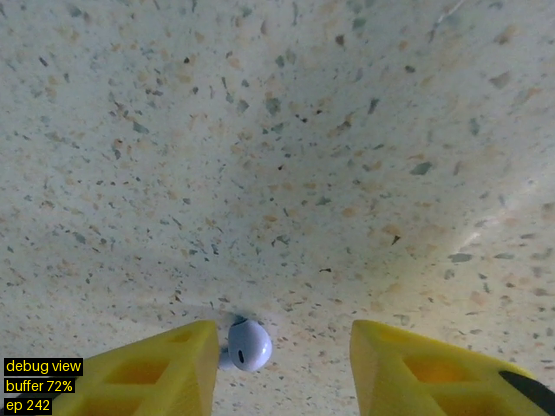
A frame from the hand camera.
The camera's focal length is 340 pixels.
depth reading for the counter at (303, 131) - 8 cm
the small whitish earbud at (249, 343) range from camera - 11 cm
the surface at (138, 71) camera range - 8 cm
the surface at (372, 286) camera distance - 10 cm
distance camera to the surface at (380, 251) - 9 cm
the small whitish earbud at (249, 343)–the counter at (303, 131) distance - 7 cm
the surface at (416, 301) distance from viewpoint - 9 cm
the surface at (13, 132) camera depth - 10 cm
